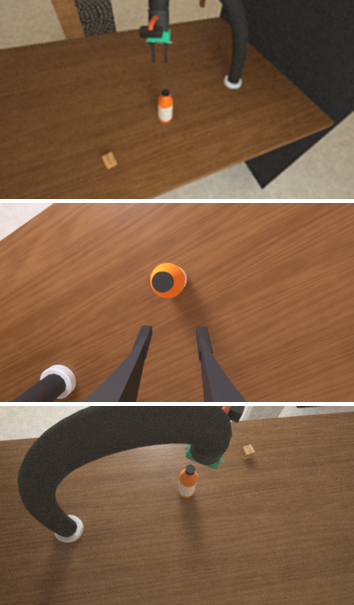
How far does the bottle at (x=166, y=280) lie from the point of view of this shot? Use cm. 24 cm.
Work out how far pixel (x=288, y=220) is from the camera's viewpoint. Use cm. I'd say 36 cm.
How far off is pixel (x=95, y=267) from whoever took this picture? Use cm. About 41 cm from the camera.
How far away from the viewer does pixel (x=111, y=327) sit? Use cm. Looks like 43 cm.
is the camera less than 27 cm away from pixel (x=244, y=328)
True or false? false
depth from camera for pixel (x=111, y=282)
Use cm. Roughly 41 cm.
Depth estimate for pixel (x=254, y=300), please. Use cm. Pixel (x=254, y=300) sits about 39 cm away.
